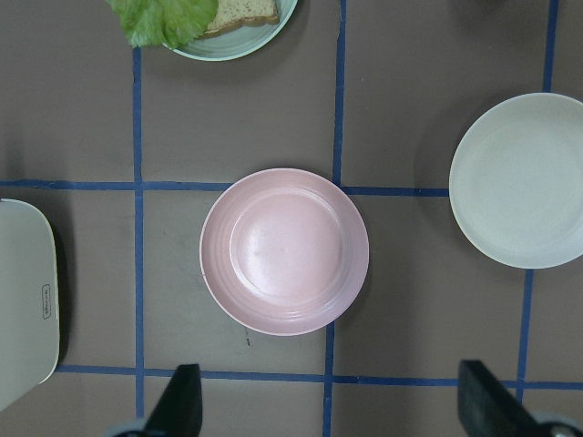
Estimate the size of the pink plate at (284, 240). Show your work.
Real size: about 19.9 cm
Edge pixels: (200, 252), (368, 252)
Apparent size = 368 - 200 = 168 px
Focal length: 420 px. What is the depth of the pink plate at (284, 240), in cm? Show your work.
Depth = focal length * real size / apparent size = 420 * 19.9 / 168 = 49.8 cm
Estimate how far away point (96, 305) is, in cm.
53.5
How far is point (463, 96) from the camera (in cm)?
49.9
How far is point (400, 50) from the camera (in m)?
0.496
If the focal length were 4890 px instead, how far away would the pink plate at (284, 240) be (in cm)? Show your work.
Depth = focal length * real size / apparent size = 4890 * 19.9 / 168 = 579.2 cm
